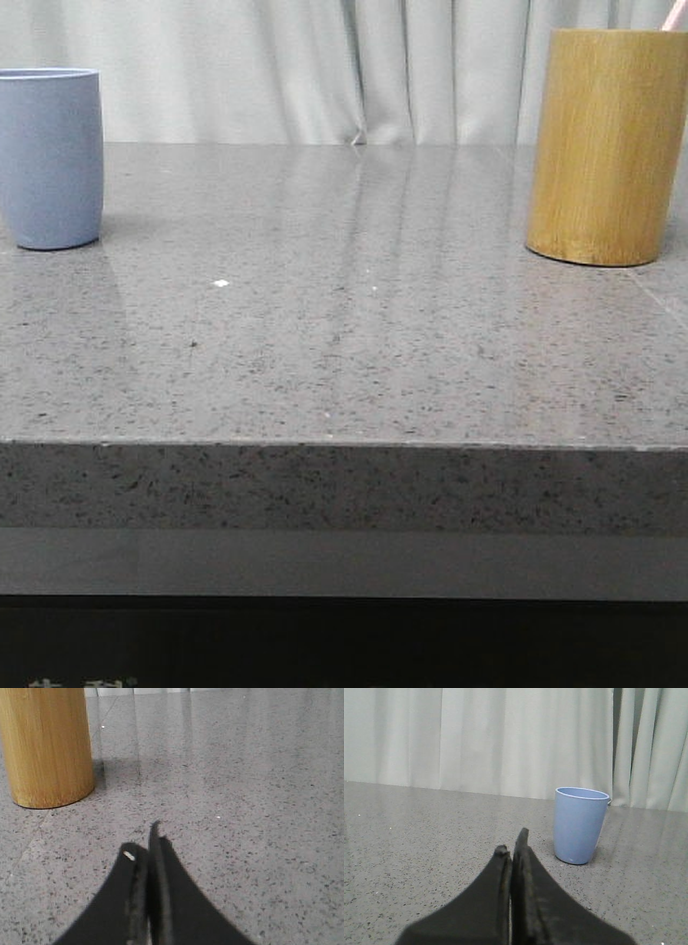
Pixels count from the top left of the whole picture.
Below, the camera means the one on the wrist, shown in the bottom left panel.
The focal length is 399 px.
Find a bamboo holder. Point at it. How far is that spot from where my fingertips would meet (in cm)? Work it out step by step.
Where the fingertips would meet: at (149, 871), depth ≈ 11.7 cm
Bamboo holder: at (41, 728), depth ≈ 33.3 cm
Forward = object depth - fingertip depth = 33.3 - 11.7 = 21.6 cm
Right of the fingertips ≈ -8.4 cm
Down from the fingertips ≈ -6.0 cm
Straight-line distance = √(forward² + right² + down²) = √(21.6² + (-8.4)² + (-6.0)²) = 23.9 cm
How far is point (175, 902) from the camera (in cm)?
8.0
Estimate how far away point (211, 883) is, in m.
0.25
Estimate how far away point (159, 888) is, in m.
0.09
